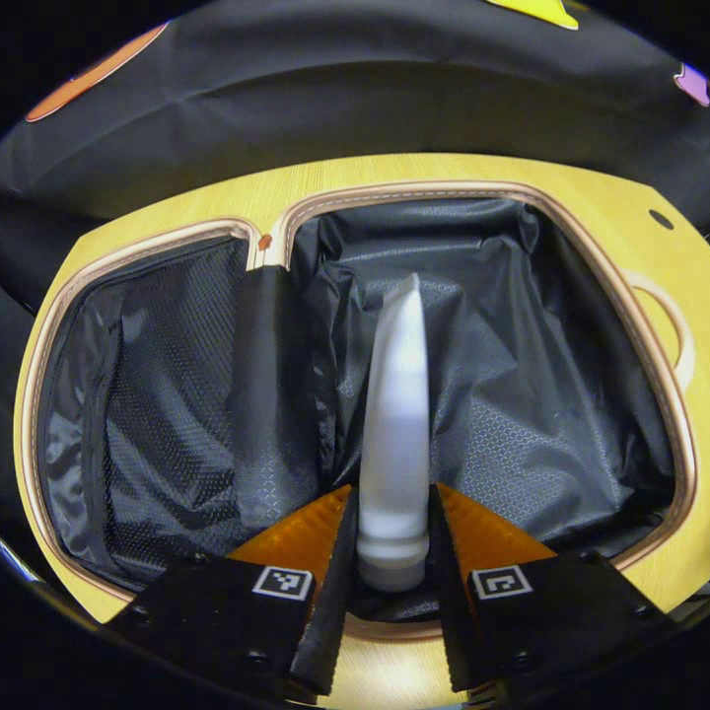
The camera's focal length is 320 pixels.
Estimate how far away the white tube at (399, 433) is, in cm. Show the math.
Actual size: about 3.0 cm
Opposite edges: (363, 432), (429, 434)
Size in the image = sqrt((429 - 363)^2 + (434 - 432)^2) = 66 px
Distance = focal length * actual size / size in the image = 320 * 3.0 / 66 = 14.5 cm
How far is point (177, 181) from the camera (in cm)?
29.0
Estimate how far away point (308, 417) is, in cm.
15.9
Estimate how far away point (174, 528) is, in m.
0.123
